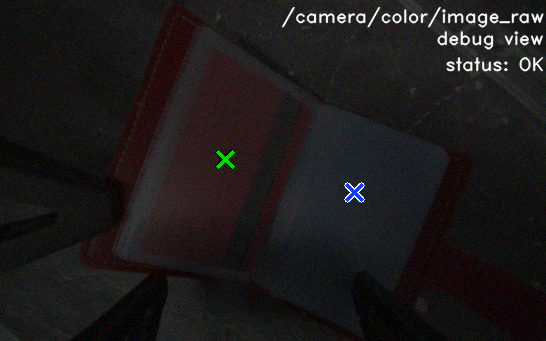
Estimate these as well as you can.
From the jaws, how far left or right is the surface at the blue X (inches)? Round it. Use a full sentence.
With respect to the gripper tips, the lateral displacement of the surface at the blue X is 2 inches right.
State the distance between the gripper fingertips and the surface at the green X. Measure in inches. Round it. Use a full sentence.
The Euclidean distance from the gripper fingertips to the surface at the green X is 2 inches.
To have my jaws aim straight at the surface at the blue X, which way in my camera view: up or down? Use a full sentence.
Going by the hand-eye camera, the hand must shift toward the surface at the blue X up.
